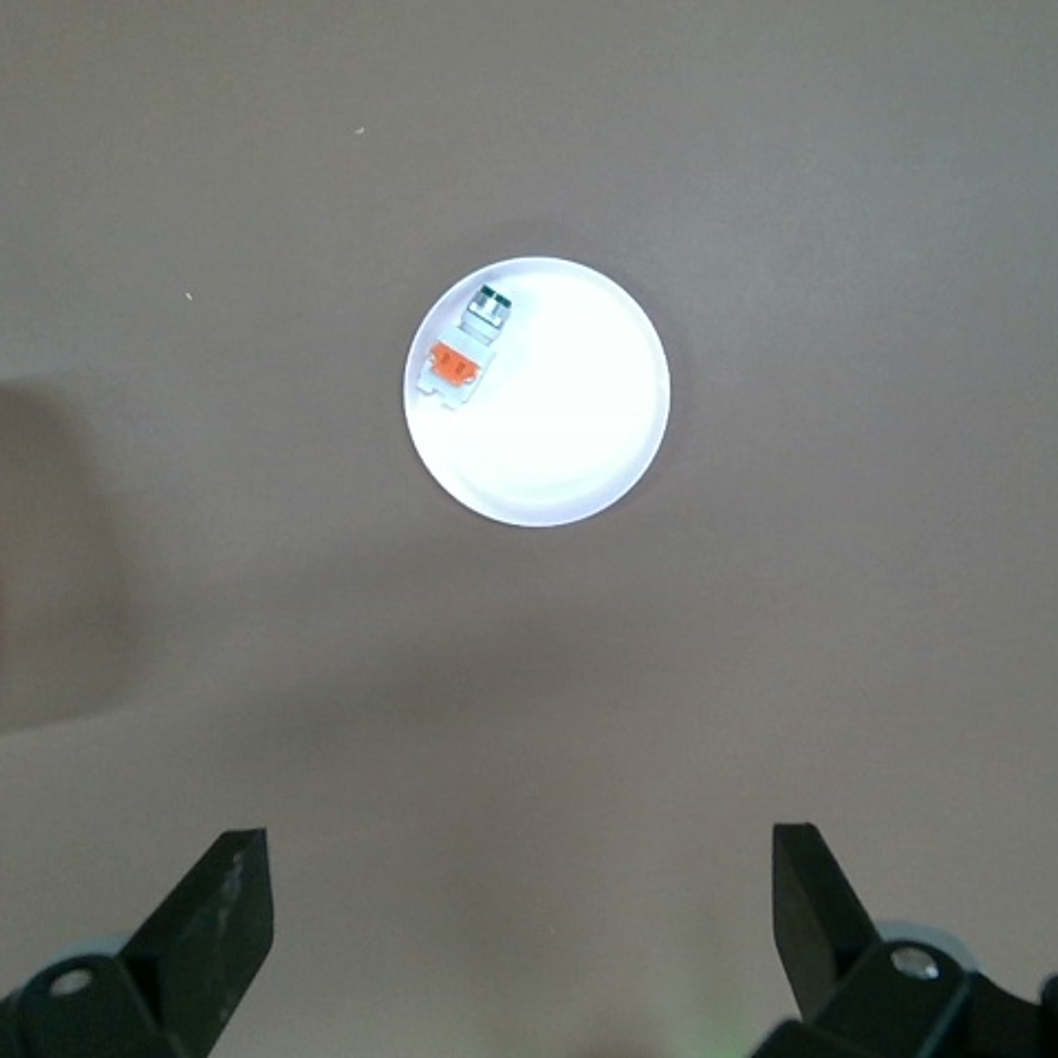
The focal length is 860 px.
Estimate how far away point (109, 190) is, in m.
0.589
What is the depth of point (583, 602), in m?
0.628
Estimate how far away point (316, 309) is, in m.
0.600
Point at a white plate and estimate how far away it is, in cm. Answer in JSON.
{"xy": [560, 428], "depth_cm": 60.8}
